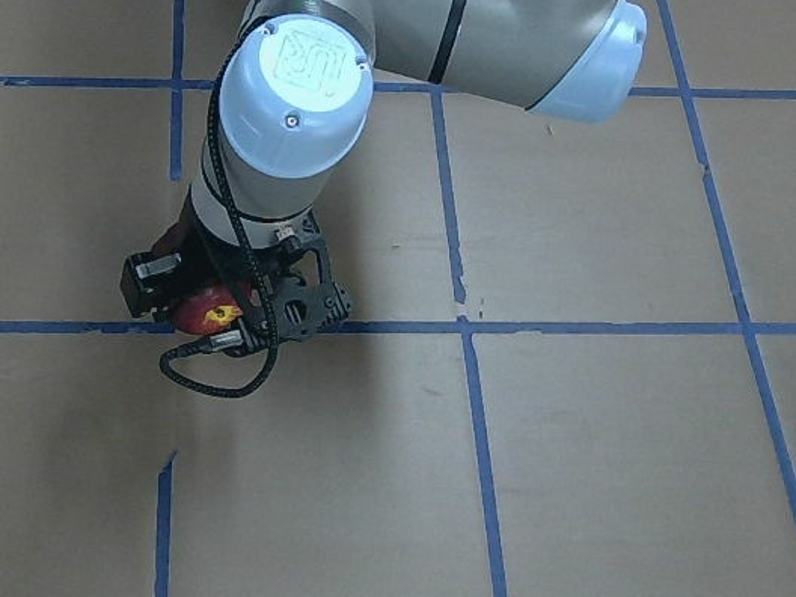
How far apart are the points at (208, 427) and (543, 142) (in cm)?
40.0
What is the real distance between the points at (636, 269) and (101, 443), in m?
0.471
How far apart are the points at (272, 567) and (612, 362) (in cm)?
32.3
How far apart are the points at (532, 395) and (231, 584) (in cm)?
27.8
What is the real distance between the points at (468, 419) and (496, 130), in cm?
27.3
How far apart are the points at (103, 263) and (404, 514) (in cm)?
31.3
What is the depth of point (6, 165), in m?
0.922
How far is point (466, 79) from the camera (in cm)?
61.0
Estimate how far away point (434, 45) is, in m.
0.599
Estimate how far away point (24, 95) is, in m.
0.957
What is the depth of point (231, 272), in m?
0.654
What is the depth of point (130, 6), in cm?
101.0
